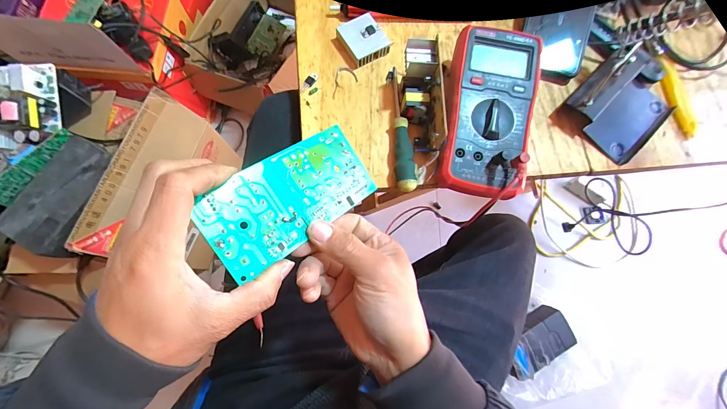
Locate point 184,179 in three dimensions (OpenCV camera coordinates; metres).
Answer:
(-0.110, -0.015, 0.189)

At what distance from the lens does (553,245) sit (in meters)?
0.864

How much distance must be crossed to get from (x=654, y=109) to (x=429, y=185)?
284mm

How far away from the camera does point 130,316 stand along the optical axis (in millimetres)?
176

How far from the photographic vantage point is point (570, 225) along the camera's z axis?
0.797 meters

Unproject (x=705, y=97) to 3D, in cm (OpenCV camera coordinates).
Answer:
(41.4, -12.9, 37.3)

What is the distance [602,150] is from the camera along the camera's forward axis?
1.168 feet

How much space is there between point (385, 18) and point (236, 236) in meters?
0.339

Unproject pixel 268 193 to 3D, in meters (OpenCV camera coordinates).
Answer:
(-0.074, -0.009, 0.239)

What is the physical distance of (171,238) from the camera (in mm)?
183

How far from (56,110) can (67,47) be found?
6.31 inches

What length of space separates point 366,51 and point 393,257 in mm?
254

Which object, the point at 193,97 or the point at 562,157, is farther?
the point at 193,97

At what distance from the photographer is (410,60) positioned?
1.080ft

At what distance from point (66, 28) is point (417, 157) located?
0.732m

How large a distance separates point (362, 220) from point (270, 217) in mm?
87

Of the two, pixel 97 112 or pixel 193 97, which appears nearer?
pixel 97 112

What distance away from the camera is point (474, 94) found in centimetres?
32.1

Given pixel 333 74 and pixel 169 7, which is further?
pixel 169 7

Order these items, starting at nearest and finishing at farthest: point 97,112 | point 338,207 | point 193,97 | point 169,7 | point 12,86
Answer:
point 338,207
point 12,86
point 97,112
point 169,7
point 193,97

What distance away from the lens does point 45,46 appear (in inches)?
24.50

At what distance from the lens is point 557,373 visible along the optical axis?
29.63 inches

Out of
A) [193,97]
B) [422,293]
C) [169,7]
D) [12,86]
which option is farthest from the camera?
[193,97]
